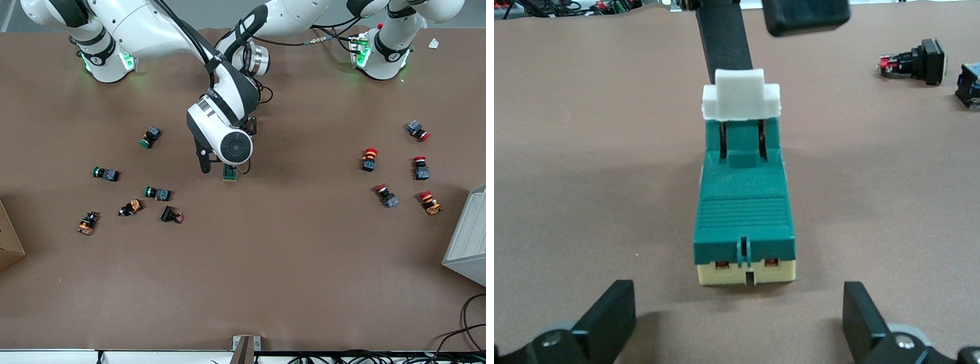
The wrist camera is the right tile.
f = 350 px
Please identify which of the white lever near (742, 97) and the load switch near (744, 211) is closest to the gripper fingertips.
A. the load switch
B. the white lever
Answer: A. the load switch
